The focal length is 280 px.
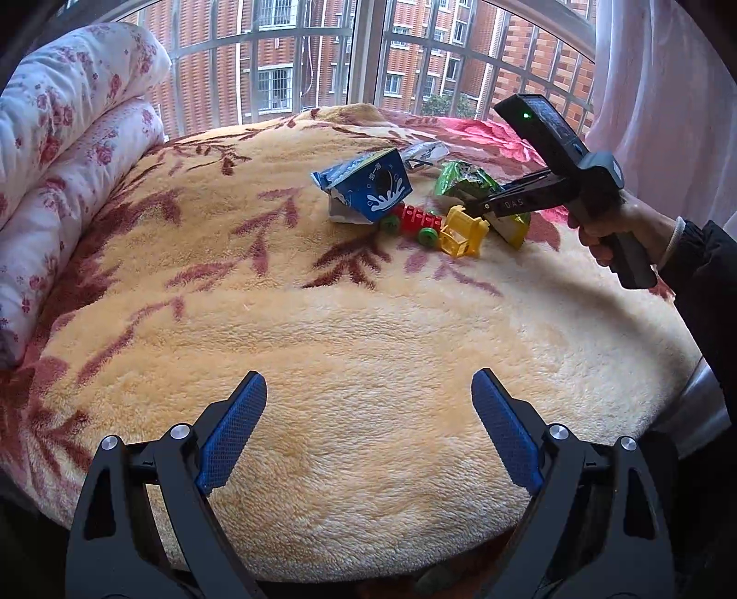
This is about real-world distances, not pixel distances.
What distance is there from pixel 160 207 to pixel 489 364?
36.0 cm

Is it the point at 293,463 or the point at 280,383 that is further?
the point at 280,383

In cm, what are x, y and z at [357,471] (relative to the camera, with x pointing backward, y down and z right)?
(-11.6, 8.1, -0.6)

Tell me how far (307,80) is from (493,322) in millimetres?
718

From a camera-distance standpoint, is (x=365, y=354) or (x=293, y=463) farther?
(x=365, y=354)

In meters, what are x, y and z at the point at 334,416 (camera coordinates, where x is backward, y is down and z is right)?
(-0.132, 0.058, -0.018)

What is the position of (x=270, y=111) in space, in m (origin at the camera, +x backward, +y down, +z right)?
(-0.592, -0.493, -0.264)

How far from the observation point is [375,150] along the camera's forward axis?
1.338 ft

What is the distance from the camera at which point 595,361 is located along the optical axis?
165 mm

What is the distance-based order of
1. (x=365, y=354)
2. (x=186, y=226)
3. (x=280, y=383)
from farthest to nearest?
(x=186, y=226) > (x=365, y=354) > (x=280, y=383)

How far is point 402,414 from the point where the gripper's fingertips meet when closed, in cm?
3.0

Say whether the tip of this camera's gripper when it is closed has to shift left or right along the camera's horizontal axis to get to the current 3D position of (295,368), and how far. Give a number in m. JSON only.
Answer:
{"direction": "left", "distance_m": 0.041}

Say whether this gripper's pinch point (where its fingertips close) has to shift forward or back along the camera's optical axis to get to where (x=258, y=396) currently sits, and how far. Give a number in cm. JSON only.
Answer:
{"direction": "back", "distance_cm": 2.6}

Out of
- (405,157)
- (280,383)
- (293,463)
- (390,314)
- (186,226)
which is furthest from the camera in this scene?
(405,157)

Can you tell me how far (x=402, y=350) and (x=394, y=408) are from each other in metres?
0.037

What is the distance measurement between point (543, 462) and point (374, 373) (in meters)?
0.104

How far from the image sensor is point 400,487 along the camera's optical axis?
113 millimetres

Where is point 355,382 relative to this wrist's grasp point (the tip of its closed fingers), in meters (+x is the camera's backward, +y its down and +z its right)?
(-0.016, 0.009, -0.008)

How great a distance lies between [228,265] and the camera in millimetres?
218

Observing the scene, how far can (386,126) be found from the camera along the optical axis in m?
0.502

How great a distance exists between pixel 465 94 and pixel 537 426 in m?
0.875

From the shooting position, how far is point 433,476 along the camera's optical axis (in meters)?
0.116

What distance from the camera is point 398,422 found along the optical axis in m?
0.134

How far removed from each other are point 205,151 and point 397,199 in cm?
34.9

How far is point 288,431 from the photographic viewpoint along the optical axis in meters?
0.122

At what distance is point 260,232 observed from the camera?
244 mm

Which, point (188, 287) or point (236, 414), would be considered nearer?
point (236, 414)
